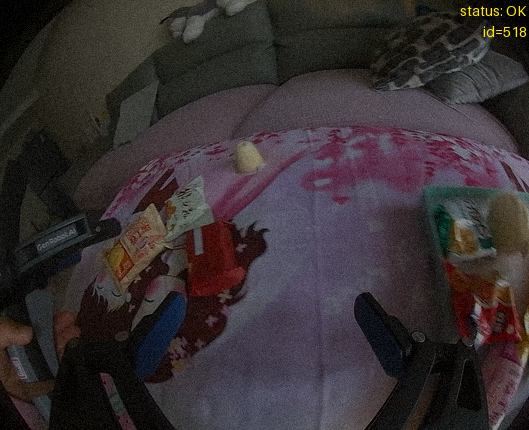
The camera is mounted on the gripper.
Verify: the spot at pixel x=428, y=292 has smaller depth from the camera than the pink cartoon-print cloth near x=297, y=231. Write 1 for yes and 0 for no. 1
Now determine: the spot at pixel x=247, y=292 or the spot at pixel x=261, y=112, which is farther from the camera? Comparing how far the spot at pixel x=247, y=292 and the spot at pixel x=261, y=112 are from the camera, the farther is the spot at pixel x=261, y=112.
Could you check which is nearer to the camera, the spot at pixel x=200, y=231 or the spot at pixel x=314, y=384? Of the two, the spot at pixel x=200, y=231 and the spot at pixel x=314, y=384, the one nearest the camera is the spot at pixel x=314, y=384.
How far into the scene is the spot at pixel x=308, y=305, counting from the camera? Along the camera's viewing axis, the spot at pixel x=308, y=305 is 5.7 inches out.
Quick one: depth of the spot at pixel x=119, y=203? The spot at pixel x=119, y=203 appears at a camera distance of 13.3 inches.
